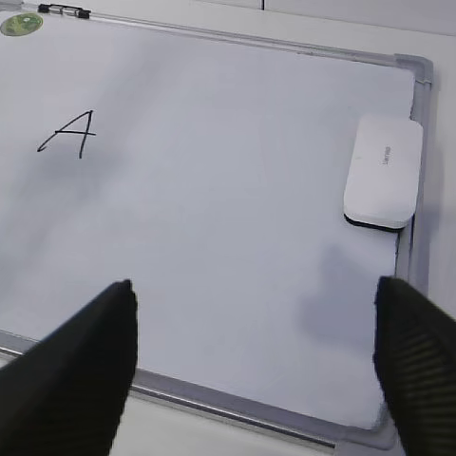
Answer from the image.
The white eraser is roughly 62mm across.
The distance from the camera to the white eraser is 413mm.
